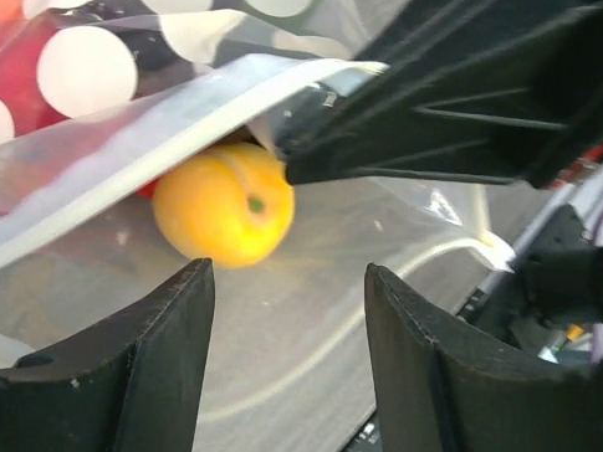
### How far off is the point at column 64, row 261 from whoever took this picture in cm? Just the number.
25.8

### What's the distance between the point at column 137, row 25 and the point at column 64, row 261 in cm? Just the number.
15.3

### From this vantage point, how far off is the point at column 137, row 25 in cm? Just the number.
15.4

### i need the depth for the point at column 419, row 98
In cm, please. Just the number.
11.8

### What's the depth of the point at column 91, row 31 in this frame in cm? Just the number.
14.9

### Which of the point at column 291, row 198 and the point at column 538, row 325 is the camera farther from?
point at column 538, row 325

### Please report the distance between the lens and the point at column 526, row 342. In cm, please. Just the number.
41.4

